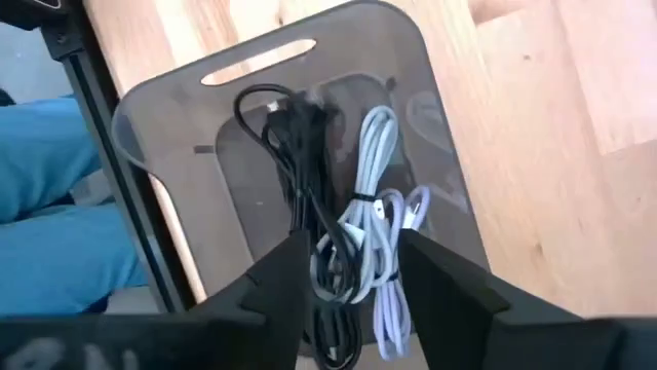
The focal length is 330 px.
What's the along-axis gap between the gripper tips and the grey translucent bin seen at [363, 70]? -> 11.8 cm
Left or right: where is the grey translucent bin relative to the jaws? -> Right
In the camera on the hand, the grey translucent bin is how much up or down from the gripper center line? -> 5.1 cm up
